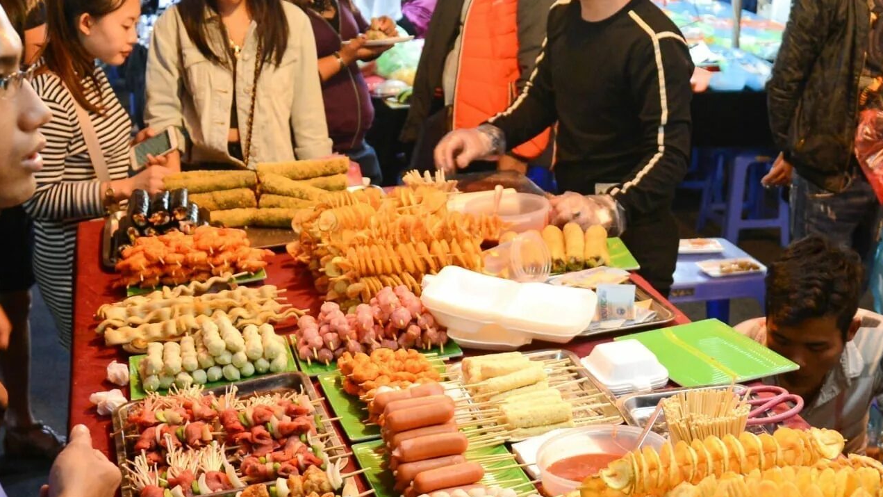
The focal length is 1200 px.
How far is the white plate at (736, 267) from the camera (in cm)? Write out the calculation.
Edge pixels: (699, 271), (764, 265)
Real size ≈ 33.0 cm
Size in the image = sqrt((764 - 699)^2 + (271 - 265)^2) = 65 px
Distance = focal length * real size / size in the image = 1200 * 33.0 / 65 = 609.2 cm
